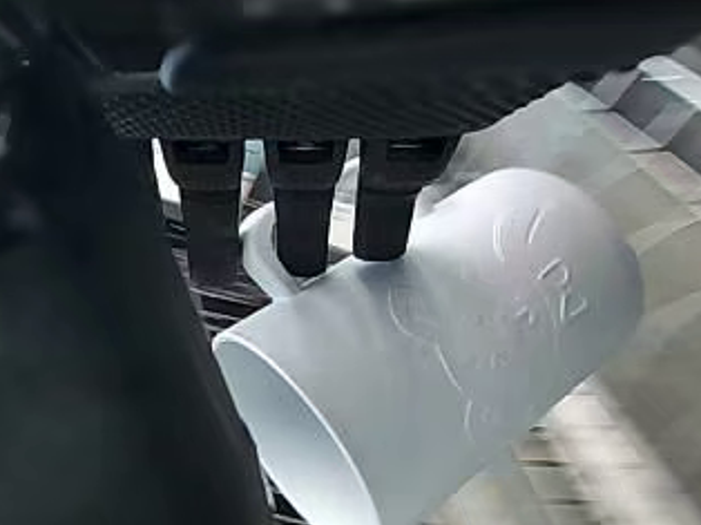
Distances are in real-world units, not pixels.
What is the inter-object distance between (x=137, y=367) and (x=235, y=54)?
0.087 ft

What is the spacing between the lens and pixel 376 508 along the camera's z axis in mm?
128

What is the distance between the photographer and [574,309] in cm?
16.0

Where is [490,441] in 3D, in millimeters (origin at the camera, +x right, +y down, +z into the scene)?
(29, 38, 147)

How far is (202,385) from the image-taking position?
56mm

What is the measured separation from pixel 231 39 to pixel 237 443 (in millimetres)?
35

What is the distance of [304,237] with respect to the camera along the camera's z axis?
142mm

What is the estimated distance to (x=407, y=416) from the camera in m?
0.134

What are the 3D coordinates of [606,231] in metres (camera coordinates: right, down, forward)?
(0.060, -0.007, 0.174)

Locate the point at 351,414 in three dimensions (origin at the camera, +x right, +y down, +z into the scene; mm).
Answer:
(0, 29, 128)

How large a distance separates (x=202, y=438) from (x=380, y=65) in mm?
35

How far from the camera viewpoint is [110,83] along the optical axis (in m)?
0.059

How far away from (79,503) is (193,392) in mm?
13

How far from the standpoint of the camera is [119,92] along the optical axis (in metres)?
0.062

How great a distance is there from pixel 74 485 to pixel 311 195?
9.2 cm

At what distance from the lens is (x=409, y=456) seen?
0.133 meters

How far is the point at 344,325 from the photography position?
0.139 m
